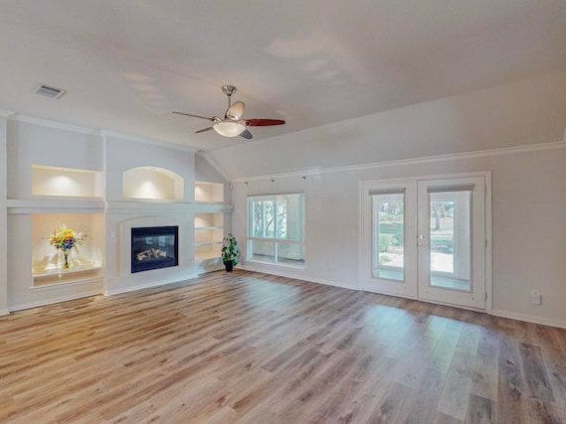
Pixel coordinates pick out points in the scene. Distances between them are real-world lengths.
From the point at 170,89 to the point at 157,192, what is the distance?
388 centimetres

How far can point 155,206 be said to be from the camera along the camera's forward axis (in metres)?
6.09

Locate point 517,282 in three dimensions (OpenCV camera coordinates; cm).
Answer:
(348, 105, 426)

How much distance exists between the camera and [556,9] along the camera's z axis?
2.12 meters

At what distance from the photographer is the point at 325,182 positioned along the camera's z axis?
625cm

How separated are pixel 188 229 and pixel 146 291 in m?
1.66

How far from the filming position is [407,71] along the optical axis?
3.07 m

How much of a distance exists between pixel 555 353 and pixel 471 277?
4.94 feet

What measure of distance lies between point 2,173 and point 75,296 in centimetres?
236

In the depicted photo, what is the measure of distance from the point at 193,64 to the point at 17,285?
464 cm

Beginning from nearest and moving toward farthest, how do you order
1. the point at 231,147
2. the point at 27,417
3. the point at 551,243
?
the point at 27,417 < the point at 551,243 < the point at 231,147

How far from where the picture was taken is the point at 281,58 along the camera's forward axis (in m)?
2.78

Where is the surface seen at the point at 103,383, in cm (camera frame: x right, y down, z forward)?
(-167, 160, 260)

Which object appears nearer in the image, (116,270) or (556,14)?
(556,14)

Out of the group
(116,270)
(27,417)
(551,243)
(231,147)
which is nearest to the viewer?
(27,417)

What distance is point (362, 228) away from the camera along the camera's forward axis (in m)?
5.71

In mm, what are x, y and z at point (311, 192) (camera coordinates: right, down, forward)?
(652, -455, 6452)

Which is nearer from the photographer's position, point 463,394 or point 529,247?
point 463,394

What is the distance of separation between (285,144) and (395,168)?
7.10 ft

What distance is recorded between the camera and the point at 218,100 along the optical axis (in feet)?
12.4

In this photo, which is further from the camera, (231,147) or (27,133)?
(231,147)

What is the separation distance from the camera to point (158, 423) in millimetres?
2105

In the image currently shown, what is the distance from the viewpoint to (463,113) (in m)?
3.94
